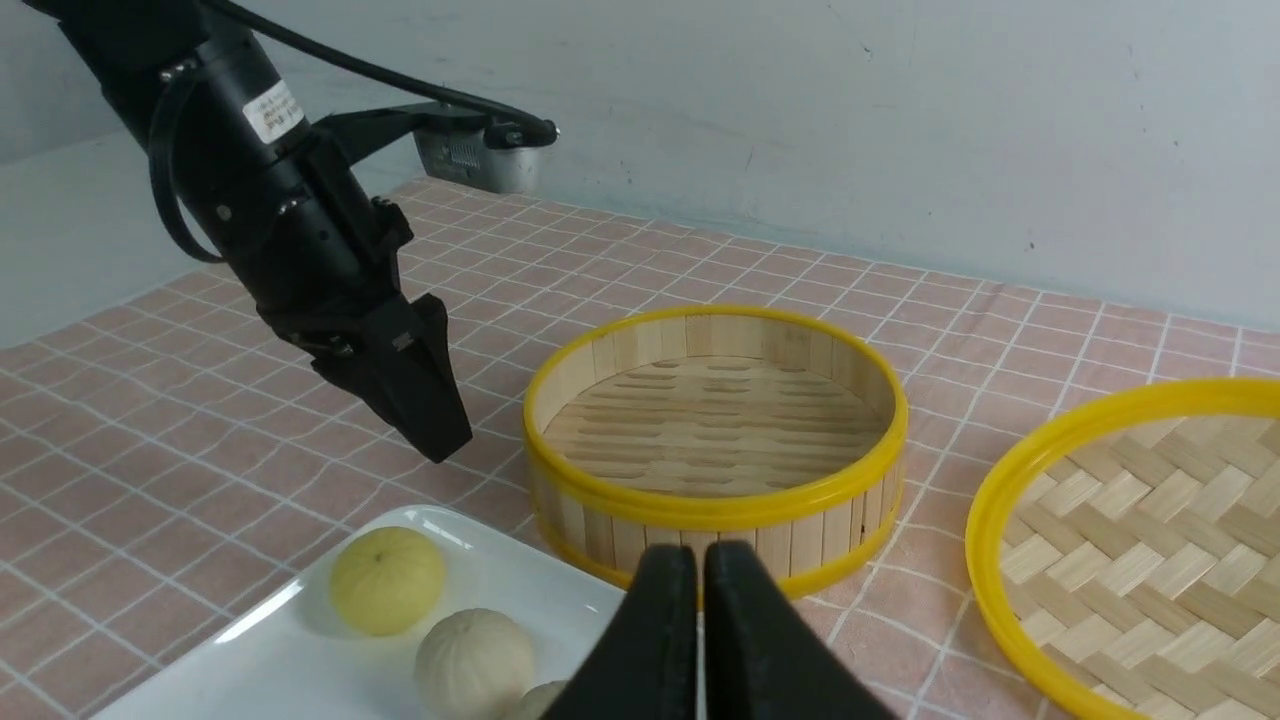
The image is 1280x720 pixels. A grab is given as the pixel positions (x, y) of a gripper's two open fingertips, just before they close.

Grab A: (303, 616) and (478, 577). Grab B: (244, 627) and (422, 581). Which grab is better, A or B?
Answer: A

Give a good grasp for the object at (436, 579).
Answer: [[315, 624], [466, 563]]

